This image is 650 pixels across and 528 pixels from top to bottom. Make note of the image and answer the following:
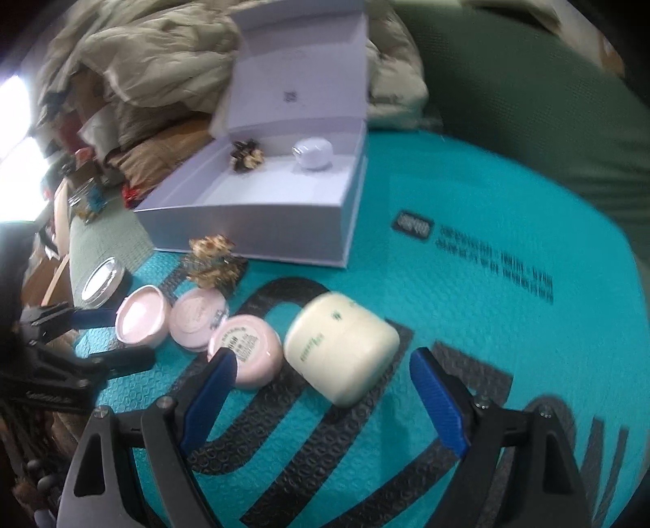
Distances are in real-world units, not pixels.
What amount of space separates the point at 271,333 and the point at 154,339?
0.324 ft

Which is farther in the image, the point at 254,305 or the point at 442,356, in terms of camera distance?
the point at 254,305

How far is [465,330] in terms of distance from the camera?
159 mm

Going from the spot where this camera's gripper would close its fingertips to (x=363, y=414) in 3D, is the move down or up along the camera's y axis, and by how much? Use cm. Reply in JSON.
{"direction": "down", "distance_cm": 4.4}

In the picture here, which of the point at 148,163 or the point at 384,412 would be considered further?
the point at 148,163

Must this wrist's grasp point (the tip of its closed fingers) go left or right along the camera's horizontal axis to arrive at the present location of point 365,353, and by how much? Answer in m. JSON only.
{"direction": "right", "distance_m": 0.018}

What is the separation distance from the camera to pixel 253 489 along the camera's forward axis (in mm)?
107

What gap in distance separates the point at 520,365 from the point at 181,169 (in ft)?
1.327

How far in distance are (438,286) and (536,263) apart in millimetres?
129

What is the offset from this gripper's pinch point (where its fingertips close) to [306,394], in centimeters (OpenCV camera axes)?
(-1.1, 3.5, 1.8)

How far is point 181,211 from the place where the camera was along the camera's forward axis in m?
0.190

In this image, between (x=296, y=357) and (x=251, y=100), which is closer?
(x=296, y=357)

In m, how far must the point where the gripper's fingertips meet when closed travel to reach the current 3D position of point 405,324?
0.071

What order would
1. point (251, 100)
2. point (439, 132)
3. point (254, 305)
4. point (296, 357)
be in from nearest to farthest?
point (296, 357) → point (254, 305) → point (251, 100) → point (439, 132)

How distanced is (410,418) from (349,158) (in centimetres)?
32.1

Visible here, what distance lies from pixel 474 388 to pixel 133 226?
0.467 metres

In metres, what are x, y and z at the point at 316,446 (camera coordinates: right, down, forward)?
(-0.004, 0.098, 0.125)

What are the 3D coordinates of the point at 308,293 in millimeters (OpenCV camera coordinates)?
(-11, 9, 194)

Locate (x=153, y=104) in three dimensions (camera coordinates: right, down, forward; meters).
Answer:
(-0.315, -0.328, 0.296)

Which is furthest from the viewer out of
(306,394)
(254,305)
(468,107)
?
(468,107)

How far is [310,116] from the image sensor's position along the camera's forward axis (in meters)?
0.298

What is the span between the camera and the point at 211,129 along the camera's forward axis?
1.180 feet

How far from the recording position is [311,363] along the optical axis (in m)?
0.118

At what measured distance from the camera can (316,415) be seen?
0.452 ft

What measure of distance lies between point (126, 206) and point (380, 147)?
0.466m

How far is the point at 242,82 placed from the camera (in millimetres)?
296

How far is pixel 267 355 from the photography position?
0.145 meters
